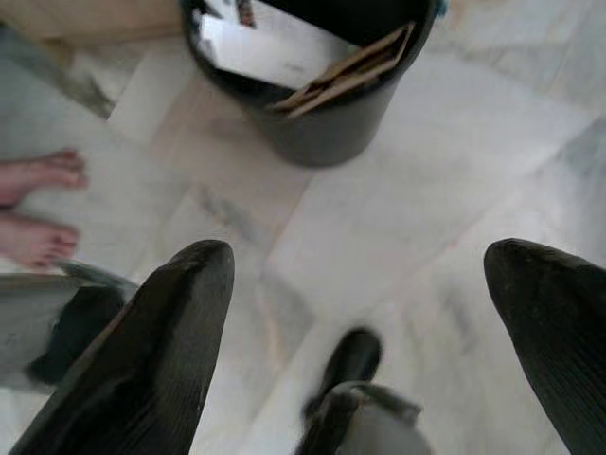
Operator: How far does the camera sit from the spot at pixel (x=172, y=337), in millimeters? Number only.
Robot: 63
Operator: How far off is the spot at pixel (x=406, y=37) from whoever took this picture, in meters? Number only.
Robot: 0.446
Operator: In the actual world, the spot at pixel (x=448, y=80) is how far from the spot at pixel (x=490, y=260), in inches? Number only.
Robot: 27.4
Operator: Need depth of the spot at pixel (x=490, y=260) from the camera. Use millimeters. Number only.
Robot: 101
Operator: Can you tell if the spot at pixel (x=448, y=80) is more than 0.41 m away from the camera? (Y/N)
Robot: Y
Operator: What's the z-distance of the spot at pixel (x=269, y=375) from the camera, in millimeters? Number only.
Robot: 669
